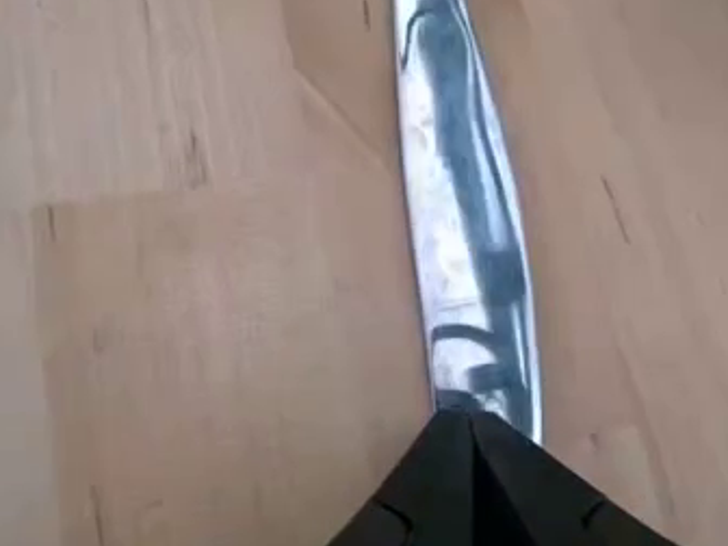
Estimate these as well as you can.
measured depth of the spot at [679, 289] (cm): 12
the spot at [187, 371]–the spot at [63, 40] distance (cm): 6
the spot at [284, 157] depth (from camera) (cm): 12
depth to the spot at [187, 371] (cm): 11
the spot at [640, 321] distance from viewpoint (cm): 12
